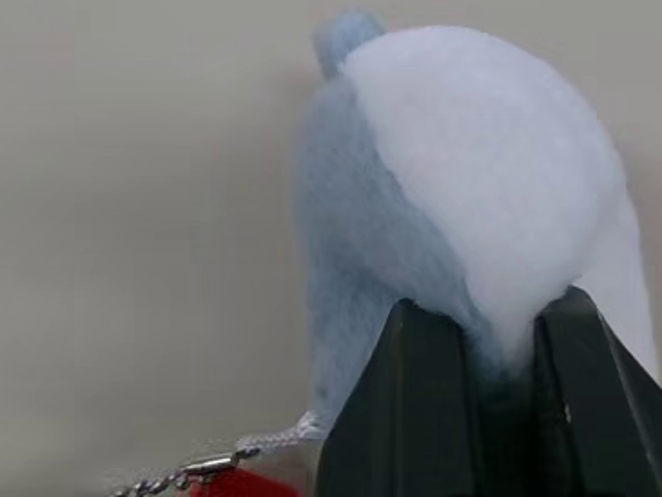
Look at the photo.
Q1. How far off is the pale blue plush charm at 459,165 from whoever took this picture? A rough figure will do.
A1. 81 mm

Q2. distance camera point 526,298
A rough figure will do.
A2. 73 mm

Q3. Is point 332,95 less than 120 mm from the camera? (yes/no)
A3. yes

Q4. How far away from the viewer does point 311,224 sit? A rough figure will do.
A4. 99 mm

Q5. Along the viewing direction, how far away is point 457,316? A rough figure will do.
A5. 73 mm

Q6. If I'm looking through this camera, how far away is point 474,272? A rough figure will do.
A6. 73 mm

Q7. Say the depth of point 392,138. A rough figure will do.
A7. 85 mm

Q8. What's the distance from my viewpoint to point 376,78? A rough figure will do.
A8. 92 mm

